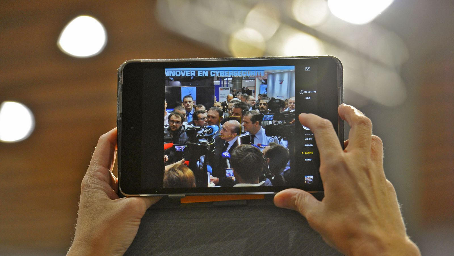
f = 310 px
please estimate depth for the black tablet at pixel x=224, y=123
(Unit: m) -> approximately 0.275 m
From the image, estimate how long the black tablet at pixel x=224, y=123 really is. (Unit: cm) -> approximately 19.6 cm
